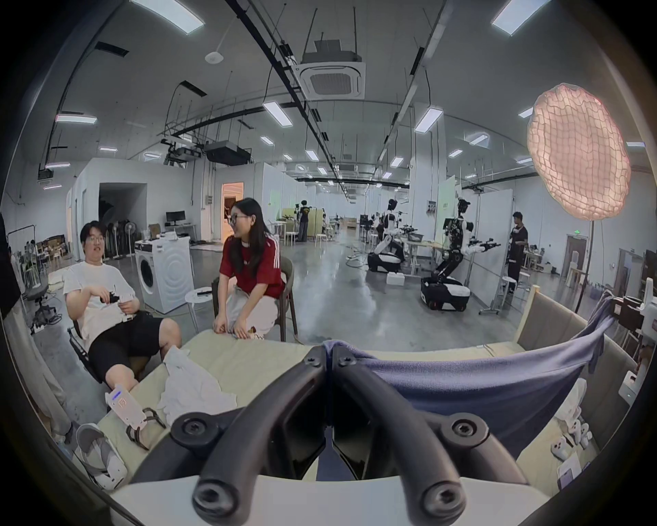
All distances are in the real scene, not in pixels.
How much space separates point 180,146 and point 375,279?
7260 mm

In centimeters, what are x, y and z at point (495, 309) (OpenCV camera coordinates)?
(240.1, 65.9, 207.7)

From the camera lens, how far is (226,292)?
112.1 centimetres

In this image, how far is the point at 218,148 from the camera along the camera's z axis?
185.77 inches

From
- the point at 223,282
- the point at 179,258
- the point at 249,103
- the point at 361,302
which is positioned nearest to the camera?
the point at 223,282

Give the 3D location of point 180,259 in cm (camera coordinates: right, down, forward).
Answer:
(-178.8, -4.9, 189.2)

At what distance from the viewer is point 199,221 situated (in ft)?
19.329

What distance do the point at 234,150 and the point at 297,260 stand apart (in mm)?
4277

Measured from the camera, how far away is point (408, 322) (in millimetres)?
2085

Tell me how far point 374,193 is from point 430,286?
5.131m

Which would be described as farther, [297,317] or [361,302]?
[361,302]

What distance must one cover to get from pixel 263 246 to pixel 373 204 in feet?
20.636

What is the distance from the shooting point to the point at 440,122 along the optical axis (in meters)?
4.286

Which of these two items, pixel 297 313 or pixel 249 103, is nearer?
pixel 297 313

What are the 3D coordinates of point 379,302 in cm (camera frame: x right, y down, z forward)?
(69.4, 54.6, 259.4)

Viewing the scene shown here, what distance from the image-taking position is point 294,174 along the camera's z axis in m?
7.207

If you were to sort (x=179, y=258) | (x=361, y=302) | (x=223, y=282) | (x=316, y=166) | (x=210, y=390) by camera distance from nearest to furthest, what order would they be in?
1. (x=210, y=390)
2. (x=223, y=282)
3. (x=179, y=258)
4. (x=361, y=302)
5. (x=316, y=166)

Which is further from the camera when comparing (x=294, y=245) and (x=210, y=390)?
(x=294, y=245)

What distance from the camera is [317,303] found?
99.48 inches

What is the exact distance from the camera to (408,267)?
13.549 feet

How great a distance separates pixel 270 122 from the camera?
5169 millimetres

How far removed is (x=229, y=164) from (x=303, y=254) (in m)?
4.532

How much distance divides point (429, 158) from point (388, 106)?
6.803ft
